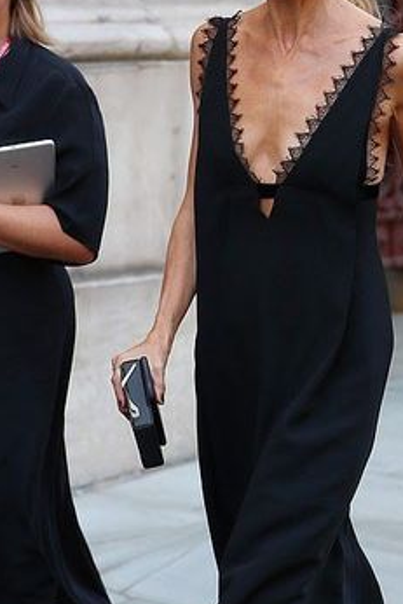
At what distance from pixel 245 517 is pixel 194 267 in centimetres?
58

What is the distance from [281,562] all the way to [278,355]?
1.32 ft

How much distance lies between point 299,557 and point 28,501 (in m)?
0.83

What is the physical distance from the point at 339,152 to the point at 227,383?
19.5 inches

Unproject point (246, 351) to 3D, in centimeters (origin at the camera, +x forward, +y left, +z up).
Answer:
(761, -8, -9)

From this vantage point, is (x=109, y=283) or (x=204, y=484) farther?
(x=109, y=283)

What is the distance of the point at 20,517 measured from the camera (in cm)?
806

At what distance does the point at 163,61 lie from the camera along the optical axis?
13.6 m

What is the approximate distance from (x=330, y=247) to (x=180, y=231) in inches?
16.2

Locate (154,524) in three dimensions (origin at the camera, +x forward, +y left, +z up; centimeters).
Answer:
(1245, 14, -66)

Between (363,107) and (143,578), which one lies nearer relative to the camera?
(363,107)

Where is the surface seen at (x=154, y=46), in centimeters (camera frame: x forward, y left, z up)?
(1339, 15, 81)

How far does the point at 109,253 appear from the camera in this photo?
13427 millimetres

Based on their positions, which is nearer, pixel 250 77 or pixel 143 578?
pixel 250 77

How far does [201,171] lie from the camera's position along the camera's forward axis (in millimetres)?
7679

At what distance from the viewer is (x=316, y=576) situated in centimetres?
762

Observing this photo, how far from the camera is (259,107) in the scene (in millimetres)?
7567

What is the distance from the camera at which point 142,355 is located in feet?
24.9

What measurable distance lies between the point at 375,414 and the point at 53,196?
30.9 inches

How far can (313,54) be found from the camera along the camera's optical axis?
7.58 metres

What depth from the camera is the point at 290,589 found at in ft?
24.3
